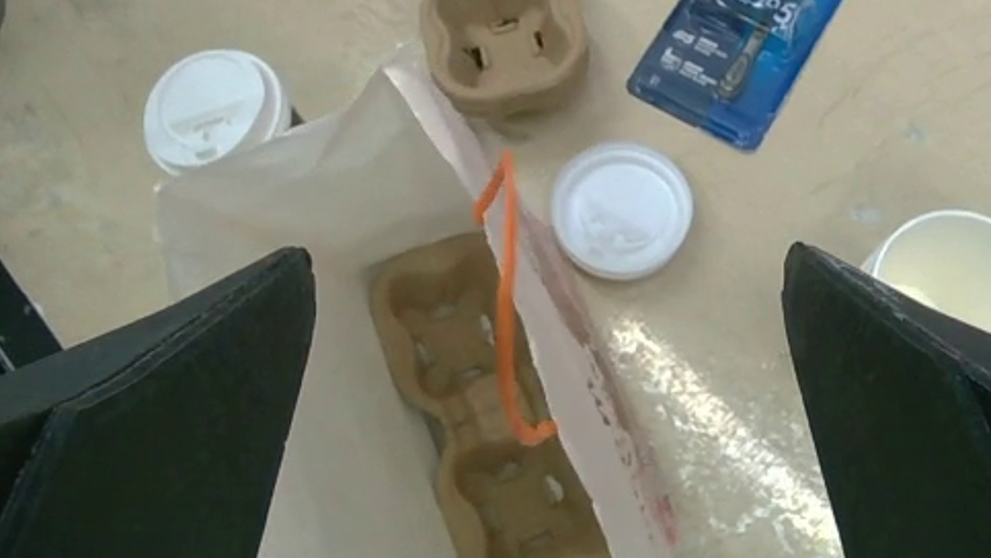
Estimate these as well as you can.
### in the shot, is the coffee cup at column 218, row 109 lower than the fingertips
No.

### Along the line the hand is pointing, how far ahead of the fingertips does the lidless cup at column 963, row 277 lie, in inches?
5.3 inches.

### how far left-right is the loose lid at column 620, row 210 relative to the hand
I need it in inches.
Right: 1.8 inches.

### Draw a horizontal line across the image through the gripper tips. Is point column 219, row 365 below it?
Yes.

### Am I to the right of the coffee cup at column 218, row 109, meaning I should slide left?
Yes.

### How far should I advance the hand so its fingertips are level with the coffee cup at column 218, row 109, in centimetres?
24.8 centimetres.

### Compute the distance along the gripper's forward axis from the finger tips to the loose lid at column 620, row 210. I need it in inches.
9.5 inches.

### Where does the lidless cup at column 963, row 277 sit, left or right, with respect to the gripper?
Right.

